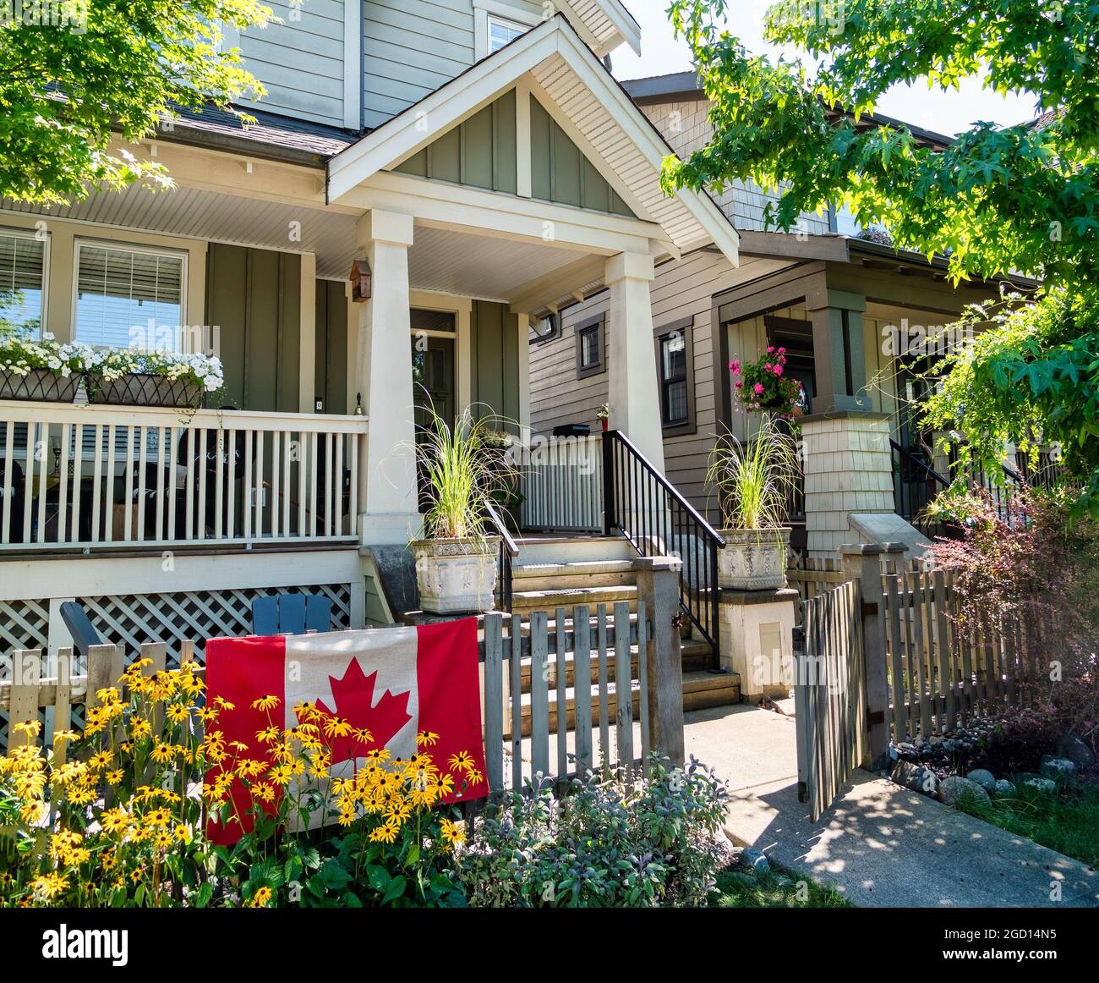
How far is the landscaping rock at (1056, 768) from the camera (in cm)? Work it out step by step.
Edge pixels: (1040, 765), (1077, 770)
Real size ≈ 23.5 cm
Size in pixels = sqrt((1077 - 1040)^2 + (770 - 765)^2) = 37 px
Focal length ≈ 740 px
Depth = focal length * real size / size in pixels = 740 * 23.5 / 37 = 470.0 cm
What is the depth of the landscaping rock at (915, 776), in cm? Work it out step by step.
Edge pixels: (892, 769), (938, 786)
Real size ≈ 29.5 cm
Size in pixels = sqrt((938 - 892)^2 + (786 - 769)^2) = 49 px
Depth = focal length * real size / size in pixels = 740 * 29.5 / 49 = 445.5 cm
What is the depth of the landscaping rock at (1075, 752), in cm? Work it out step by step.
Edge pixels: (1061, 737), (1092, 767)
Real size ≈ 28.5 cm
Size in pixels = sqrt((1092 - 1061)^2 + (767 - 737)^2) = 43 px
Depth = focal length * real size / size in pixels = 740 * 28.5 / 43 = 490.5 cm
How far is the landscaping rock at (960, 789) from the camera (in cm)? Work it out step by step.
Edge pixels: (936, 792), (990, 798)
Real size ≈ 31.2 cm
Size in pixels = sqrt((990 - 936)^2 + (798 - 792)^2) = 54 px
Depth = focal length * real size / size in pixels = 740 * 31.2 / 54 = 427.6 cm
